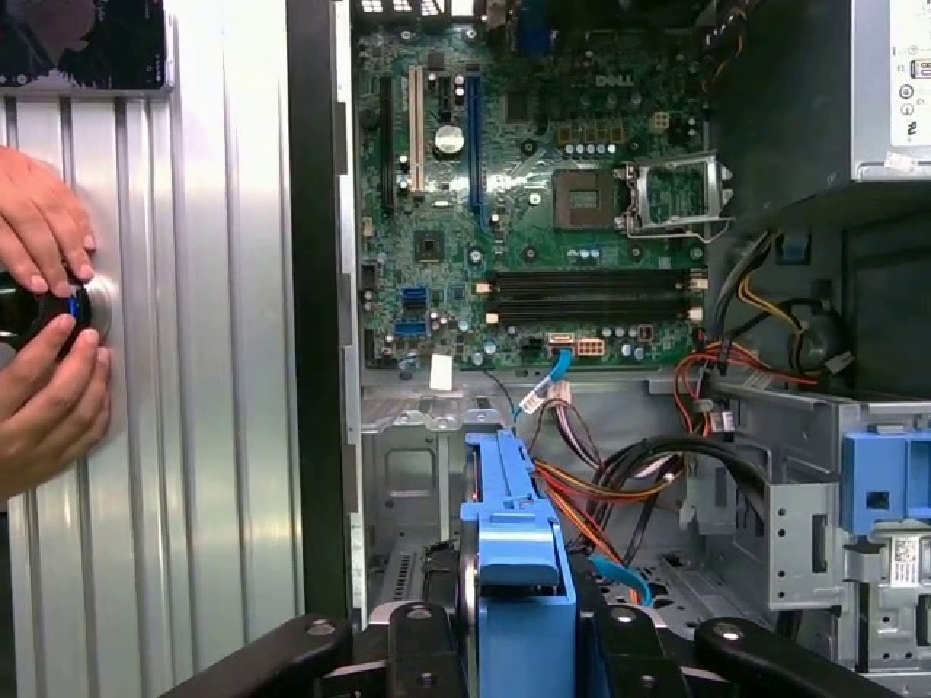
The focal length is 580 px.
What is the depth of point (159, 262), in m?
0.420
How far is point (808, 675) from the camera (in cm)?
9.2
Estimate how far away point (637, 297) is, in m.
0.405
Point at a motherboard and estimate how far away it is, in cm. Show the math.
Location: (531, 188)
Opposite edges: (536, 34), (536, 365)
Size in pixels = 365 - 34 = 331 px
True size ≈ 23.0 cm
Depth = focal length · true size / size in pixels = 580 · 23.0 / 331 = 40.3 cm
